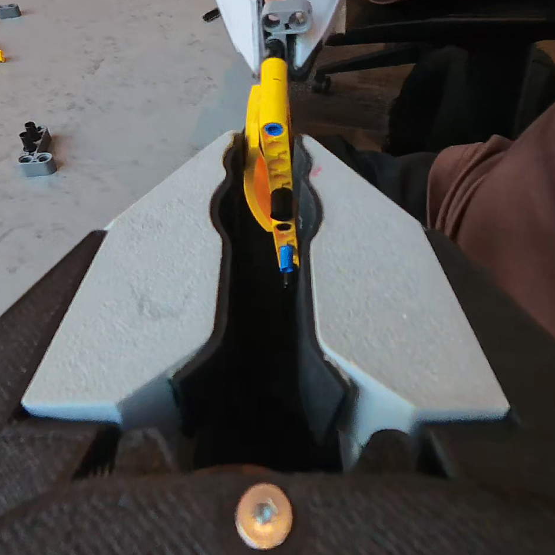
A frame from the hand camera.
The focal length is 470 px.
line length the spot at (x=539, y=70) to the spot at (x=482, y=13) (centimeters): 54.8
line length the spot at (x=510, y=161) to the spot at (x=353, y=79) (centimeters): 139.4
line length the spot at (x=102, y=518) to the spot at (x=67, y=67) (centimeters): 29.3
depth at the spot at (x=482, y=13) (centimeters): 31.5
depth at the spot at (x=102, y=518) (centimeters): 5.5
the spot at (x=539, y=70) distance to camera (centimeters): 75.1
